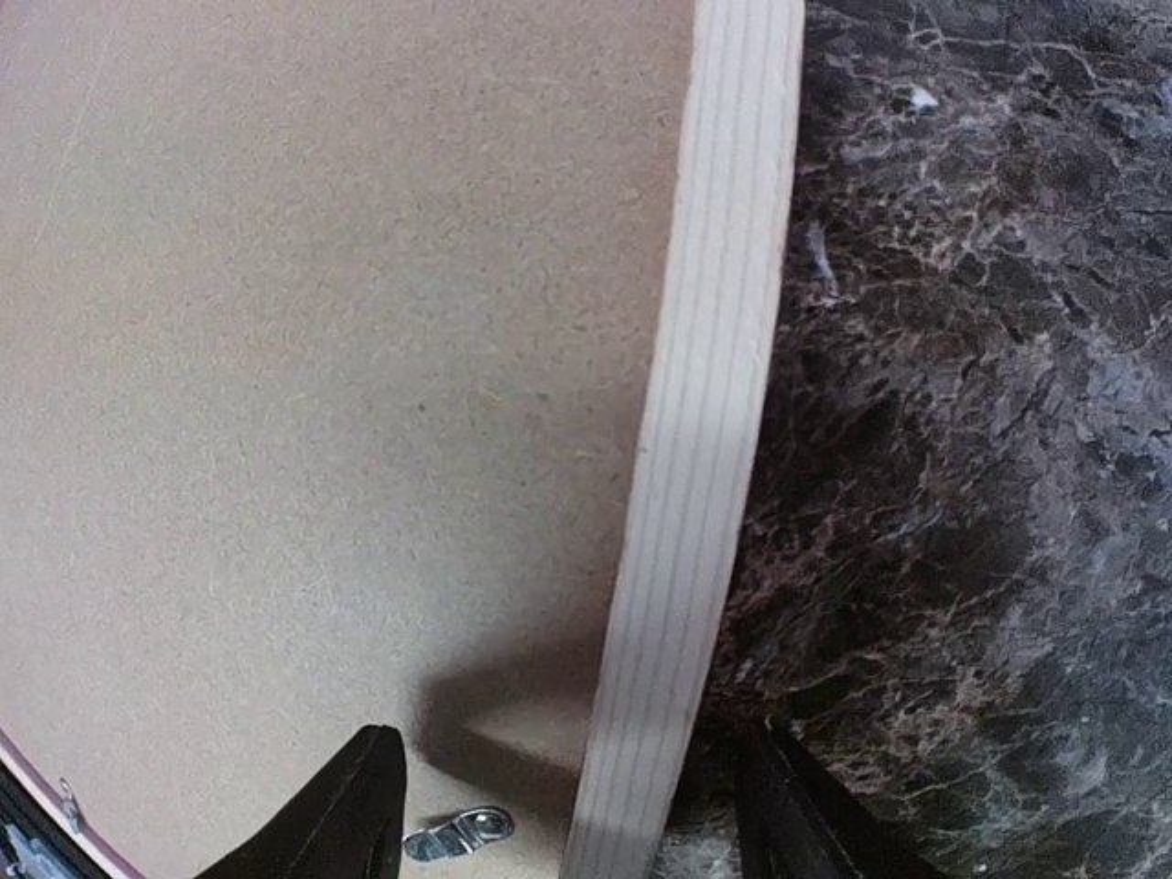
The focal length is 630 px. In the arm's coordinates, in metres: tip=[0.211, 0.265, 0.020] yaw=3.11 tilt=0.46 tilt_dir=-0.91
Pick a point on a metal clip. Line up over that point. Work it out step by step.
Metal clip: pixel (473, 828)
Where the gripper would land: (582, 741)
Offset right in the image ≈ -0.022 m
Offset up in the image ≈ -0.026 m
Image right, in the arm's axes = (cos(yaw), sin(yaw)) = (cos(3.11), sin(3.11)) = (-1.000, 0.032)
Image up, in the arm's axes = (-sin(yaw), cos(yaw)) = (-0.032, -1.000)
Move = offset right × image right + offset up × image up = -0.022 × (-1.000, 0.032) + (-0.026) × (-0.032, -1.000) = (0.023, 0.025) m
Target = tip + move = (0.211, 0.265) + (0.023, 0.025) = (0.234, 0.290) m
Distance to move = √(0.023² + 0.025²) = 0.034 m
Lined up before the move (within 0.02 m)? 0.034 ≥ 0.02, so no
